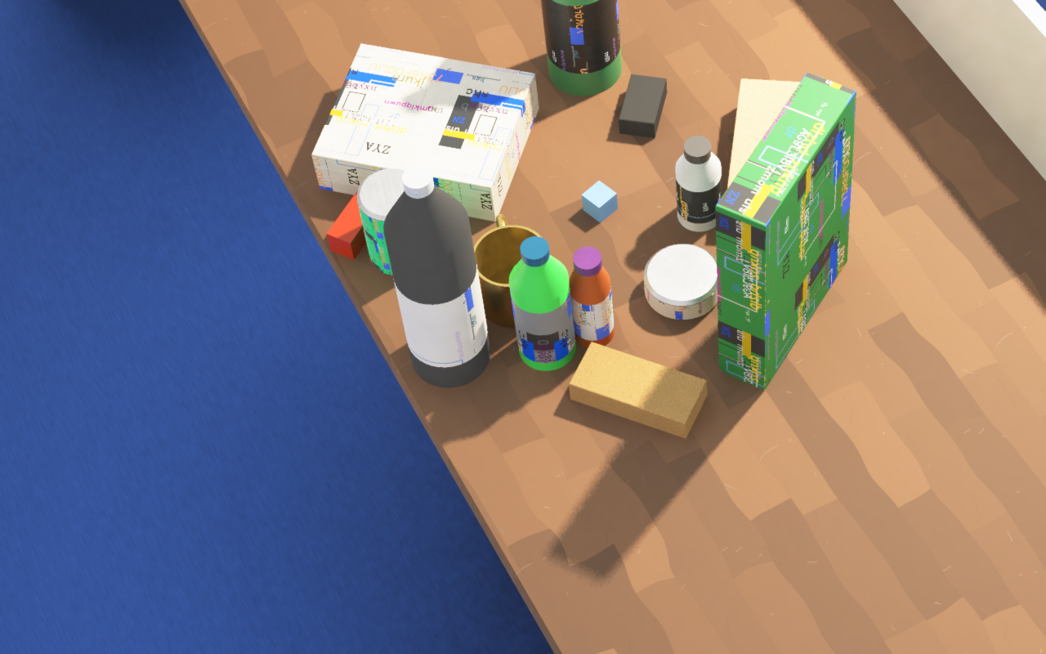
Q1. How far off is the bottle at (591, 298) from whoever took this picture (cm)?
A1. 244 centimetres

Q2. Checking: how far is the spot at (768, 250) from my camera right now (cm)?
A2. 227 centimetres

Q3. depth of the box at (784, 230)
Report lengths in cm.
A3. 229 centimetres

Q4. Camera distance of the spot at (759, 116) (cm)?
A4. 262 centimetres

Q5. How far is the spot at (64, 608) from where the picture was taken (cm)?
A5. 345 centimetres

